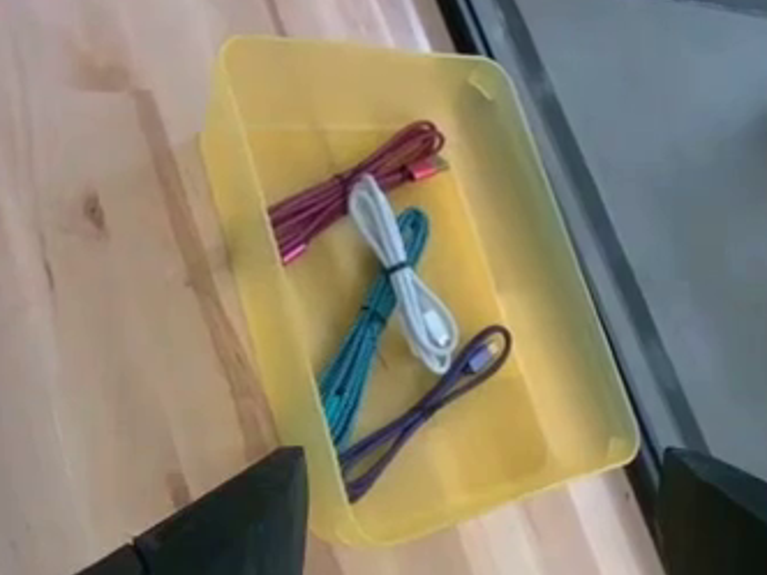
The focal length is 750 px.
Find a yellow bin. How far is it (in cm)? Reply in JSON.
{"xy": [310, 98], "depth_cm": 43.0}
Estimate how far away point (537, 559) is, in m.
0.442
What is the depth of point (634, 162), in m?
2.081
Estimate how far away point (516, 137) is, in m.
0.470
